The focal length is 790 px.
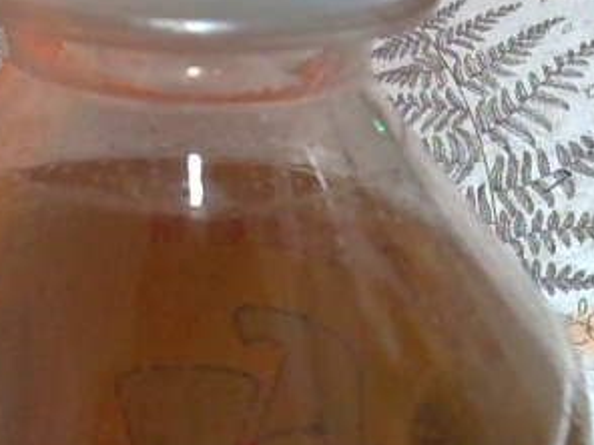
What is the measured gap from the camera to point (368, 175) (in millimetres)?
201

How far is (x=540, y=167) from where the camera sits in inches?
10.18

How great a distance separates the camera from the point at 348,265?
0.18 m

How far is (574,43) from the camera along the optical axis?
0.931 feet

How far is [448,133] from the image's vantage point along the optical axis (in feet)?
0.91

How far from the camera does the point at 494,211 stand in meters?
0.26

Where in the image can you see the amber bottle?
(183, 399)

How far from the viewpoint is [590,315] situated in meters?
0.23
